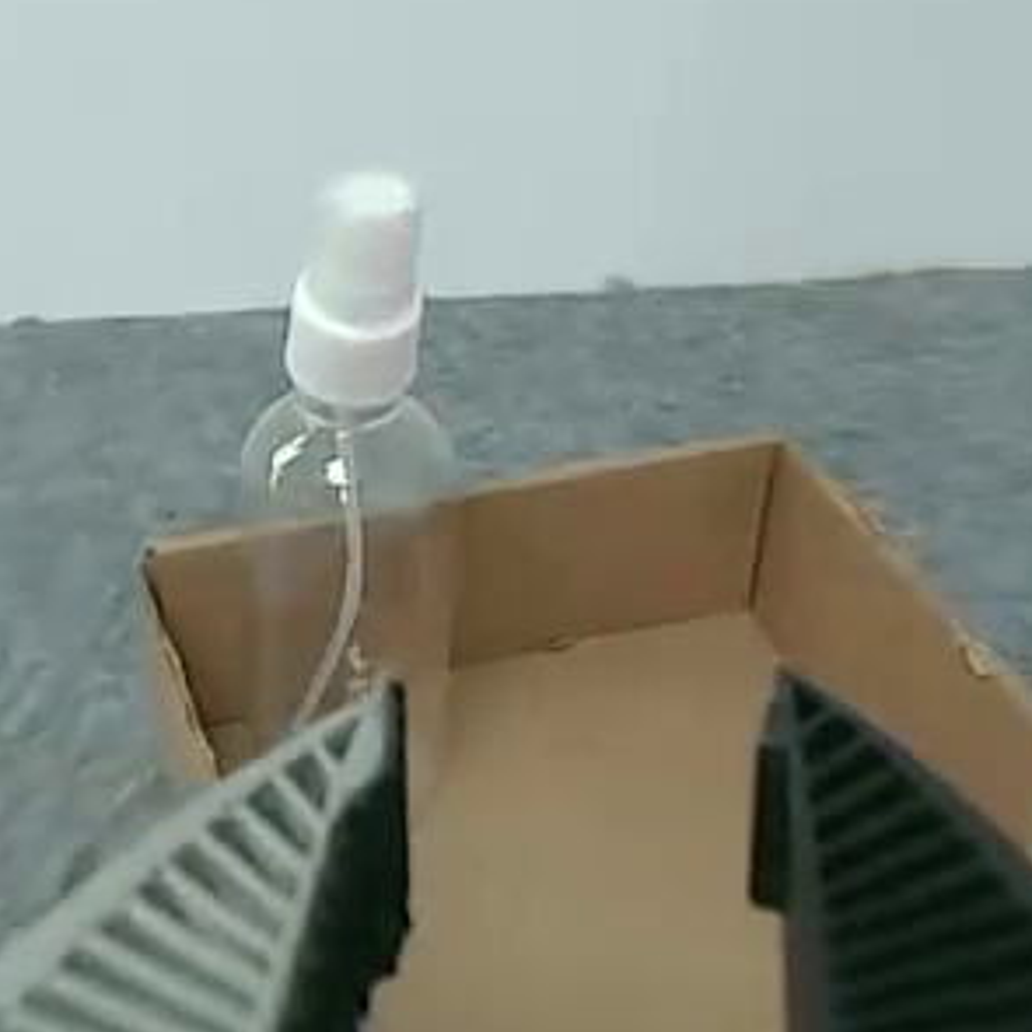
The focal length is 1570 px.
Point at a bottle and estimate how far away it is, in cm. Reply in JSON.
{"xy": [348, 460], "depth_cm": 29.0}
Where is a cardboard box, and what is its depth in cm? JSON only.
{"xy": [571, 1030], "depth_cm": 30.3}
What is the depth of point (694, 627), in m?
0.404
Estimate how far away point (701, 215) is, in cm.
55.2
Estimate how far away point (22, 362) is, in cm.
47.9
